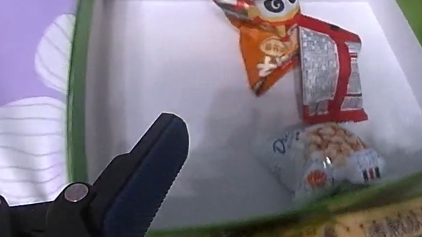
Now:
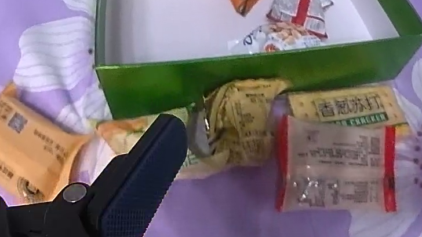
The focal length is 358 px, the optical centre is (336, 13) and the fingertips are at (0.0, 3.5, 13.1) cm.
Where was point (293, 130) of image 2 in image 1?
out of view
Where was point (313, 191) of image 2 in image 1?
out of view
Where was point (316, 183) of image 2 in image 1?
out of view
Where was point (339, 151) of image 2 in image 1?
out of view
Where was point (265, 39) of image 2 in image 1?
[305, 155]
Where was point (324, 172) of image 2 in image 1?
out of view
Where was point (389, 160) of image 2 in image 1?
out of view
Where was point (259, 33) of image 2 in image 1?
[296, 141]
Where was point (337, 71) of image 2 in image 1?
[389, 180]
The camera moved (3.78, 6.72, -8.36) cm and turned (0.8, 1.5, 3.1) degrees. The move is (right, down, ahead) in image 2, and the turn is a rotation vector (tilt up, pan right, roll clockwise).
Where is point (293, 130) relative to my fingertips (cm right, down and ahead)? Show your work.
Same point in image 1: out of view, so can't triangulate
Estimated depth ≈ 24.9 cm
Right of the camera ≈ -3.1 cm
Down from the camera ≈ 8.6 cm
From the fingertips = (right, down, depth) − fingertips = (-3.1, 8.6, 24.9) − (0.0, 3.5, 13.1) = (-3.1, 5.1, 11.8) cm
Would closing now pinch that exact spot? no
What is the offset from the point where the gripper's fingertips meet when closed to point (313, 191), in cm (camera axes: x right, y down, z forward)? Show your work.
Same point in image 1: out of view, so can't triangulate
Estimated depth ≈ 23.0 cm
Right of the camera ≈ -1.6 cm
Down from the camera ≈ 12.6 cm
From the fingertips = (right, down, depth) − fingertips = (-1.6, 12.6, 23.0) − (0.0, 3.5, 13.1) = (-1.6, 9.1, 9.9) cm
Would closing now pinch that exact spot? no
